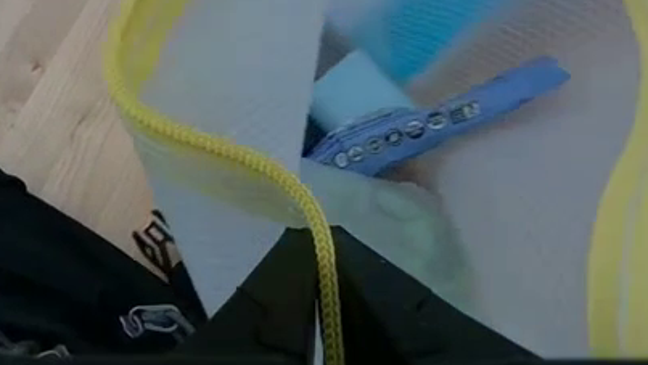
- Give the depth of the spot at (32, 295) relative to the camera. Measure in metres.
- 0.214 m
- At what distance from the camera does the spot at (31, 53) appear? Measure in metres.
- 0.329 m
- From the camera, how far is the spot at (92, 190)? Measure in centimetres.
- 27.8 cm
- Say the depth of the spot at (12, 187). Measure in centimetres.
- 24.5 cm
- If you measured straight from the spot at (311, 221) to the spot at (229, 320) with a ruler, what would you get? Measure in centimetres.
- 3.7 cm
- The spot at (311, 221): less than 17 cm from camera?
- Yes
